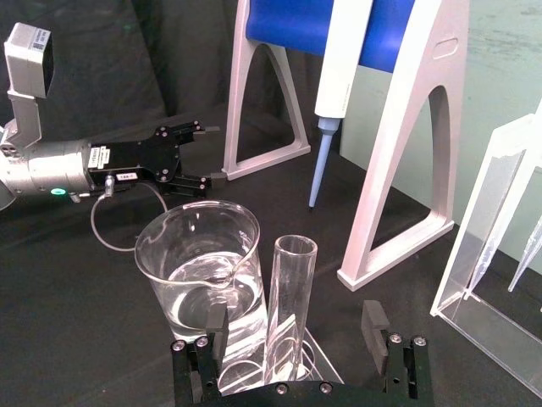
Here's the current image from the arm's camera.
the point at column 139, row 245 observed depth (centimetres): 25
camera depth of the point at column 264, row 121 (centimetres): 74
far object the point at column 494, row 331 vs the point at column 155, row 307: point at column 155, row 307
